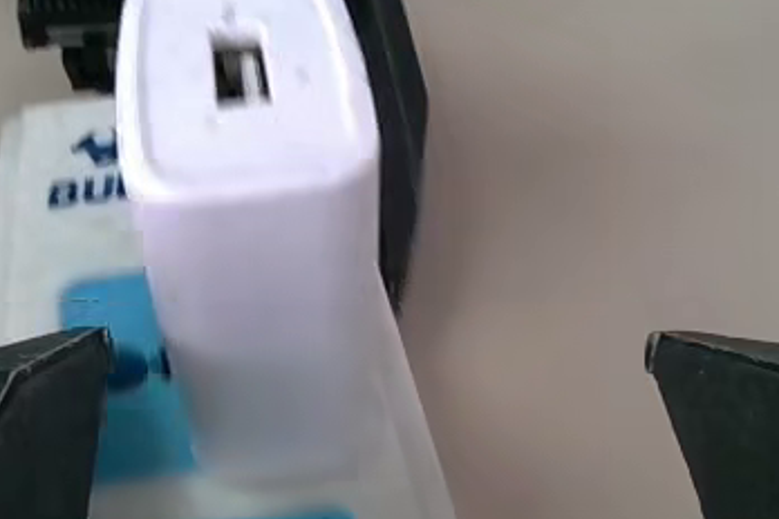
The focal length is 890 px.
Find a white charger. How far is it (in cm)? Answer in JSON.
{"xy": [240, 86], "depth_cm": 10.5}
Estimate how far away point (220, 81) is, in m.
0.103
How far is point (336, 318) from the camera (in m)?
0.098
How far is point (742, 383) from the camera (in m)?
0.084
